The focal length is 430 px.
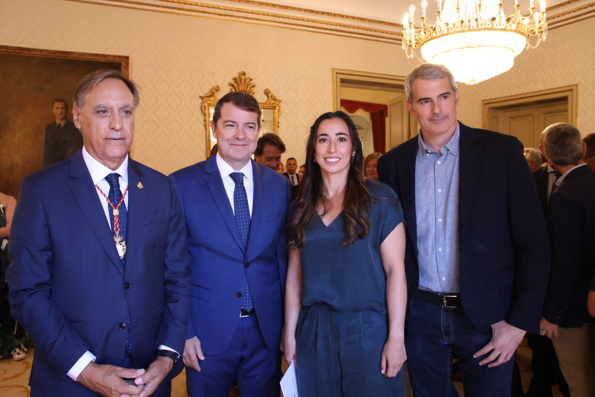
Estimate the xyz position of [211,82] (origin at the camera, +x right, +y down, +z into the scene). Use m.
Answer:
(-1.25, -1.68, 6.28)

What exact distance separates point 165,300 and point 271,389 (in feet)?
2.42

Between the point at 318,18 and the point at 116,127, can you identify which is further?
the point at 318,18

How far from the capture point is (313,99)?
6.90 metres

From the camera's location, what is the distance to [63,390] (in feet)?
5.00

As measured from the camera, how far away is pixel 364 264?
1813 millimetres

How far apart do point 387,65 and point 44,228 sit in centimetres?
680

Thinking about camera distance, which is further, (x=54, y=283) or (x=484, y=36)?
(x=484, y=36)

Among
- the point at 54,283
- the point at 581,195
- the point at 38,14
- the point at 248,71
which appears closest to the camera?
the point at 54,283

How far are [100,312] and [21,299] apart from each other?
25 centimetres

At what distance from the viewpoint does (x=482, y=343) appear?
1862mm

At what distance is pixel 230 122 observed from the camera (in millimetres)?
2096

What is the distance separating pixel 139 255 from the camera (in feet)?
5.33

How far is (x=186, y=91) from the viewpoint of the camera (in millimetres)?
6156

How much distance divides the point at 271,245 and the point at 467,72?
3878mm

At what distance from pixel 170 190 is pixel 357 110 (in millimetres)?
9503

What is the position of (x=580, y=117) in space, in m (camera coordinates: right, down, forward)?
(4.21, -1.21, 6.44)

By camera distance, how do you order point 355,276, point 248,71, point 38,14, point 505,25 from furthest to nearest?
point 248,71 → point 38,14 → point 505,25 → point 355,276

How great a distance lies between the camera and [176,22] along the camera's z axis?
6047 mm

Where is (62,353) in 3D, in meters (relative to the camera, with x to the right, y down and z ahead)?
(-0.79, 0.52, 1.46)

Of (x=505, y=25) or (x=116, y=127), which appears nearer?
(x=116, y=127)

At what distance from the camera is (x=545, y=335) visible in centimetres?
262

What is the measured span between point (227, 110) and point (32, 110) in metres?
4.53
